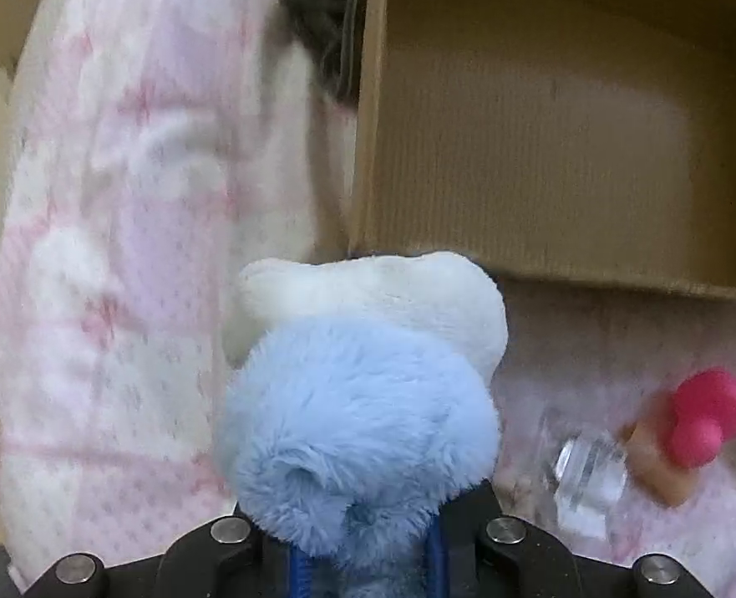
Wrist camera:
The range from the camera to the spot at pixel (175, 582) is 0.06m.
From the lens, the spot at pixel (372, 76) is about 0.16m away.
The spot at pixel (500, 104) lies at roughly 0.27m from the camera.
